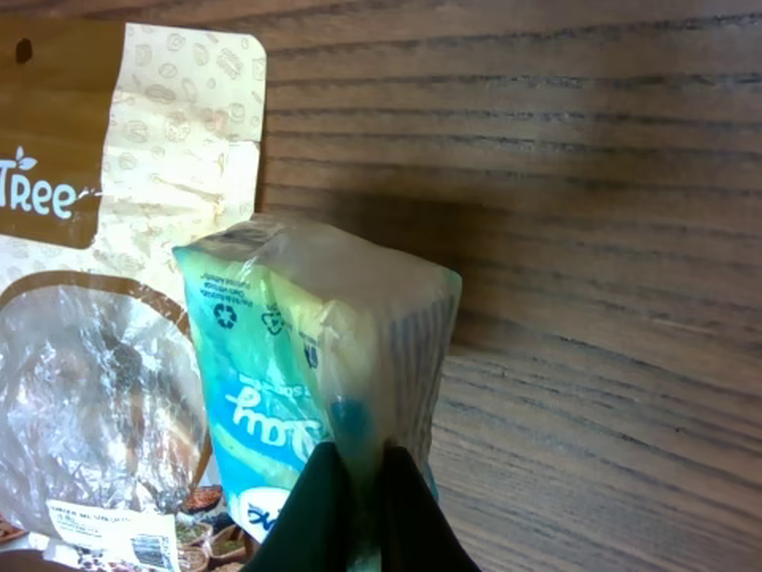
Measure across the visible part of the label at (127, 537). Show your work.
Physical size: about 4.9 cm
Edge pixels: (56, 528), (177, 544)
Apparent size = sqrt((177 - 56)^2 + (544 - 528)^2) = 122 px
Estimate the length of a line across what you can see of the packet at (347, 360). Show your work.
Physical size: about 4.9 cm
Edge pixels: (206, 389), (449, 340)
Apparent size = sqrt((449 - 206)^2 + (389 - 340)^2) = 248 px
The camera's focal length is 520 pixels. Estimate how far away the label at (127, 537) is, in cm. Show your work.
Depth = focal length * physical size / apparent size = 520 * 4.9 / 122 = 20.9 cm
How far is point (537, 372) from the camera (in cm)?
14.0
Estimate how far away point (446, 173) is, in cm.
13.0
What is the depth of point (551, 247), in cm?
12.7
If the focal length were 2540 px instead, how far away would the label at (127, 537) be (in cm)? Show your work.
Depth = focal length * physical size / apparent size = 2540 * 4.9 / 122 = 102.0 cm
